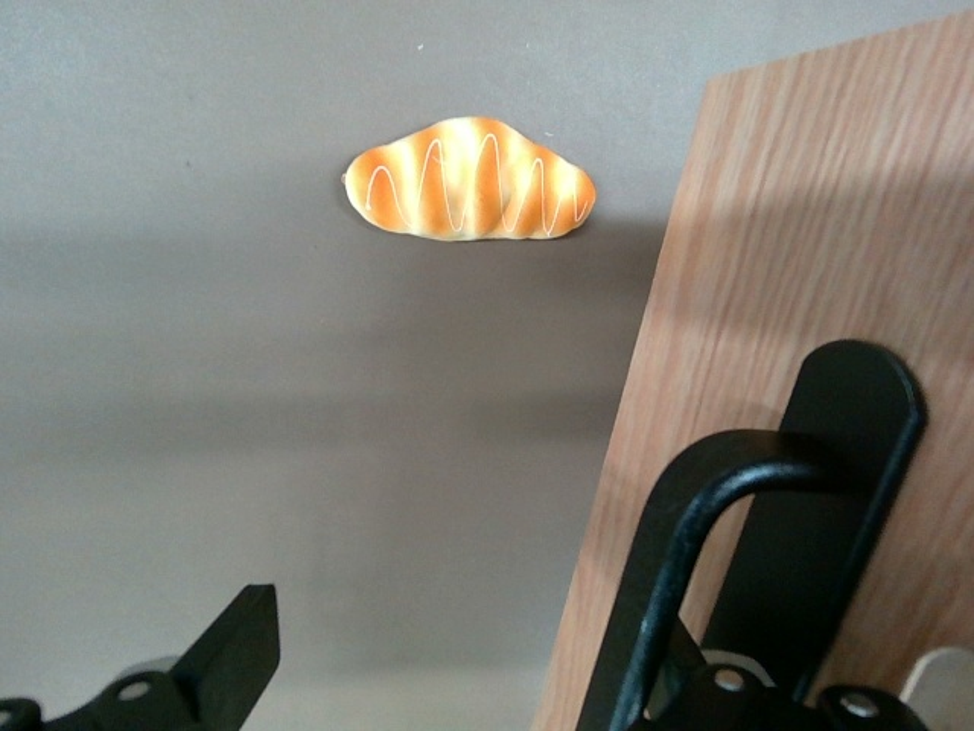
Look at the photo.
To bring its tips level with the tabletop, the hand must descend 21.4 cm.
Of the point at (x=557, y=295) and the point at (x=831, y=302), the point at (x=831, y=302) is higher.
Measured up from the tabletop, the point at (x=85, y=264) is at 0.0 cm.
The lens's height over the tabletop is 35.0 cm.
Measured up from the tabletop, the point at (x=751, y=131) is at 19.6 cm.
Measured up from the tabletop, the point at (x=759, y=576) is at 25.2 cm.
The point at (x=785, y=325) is 23.0 cm above the tabletop.
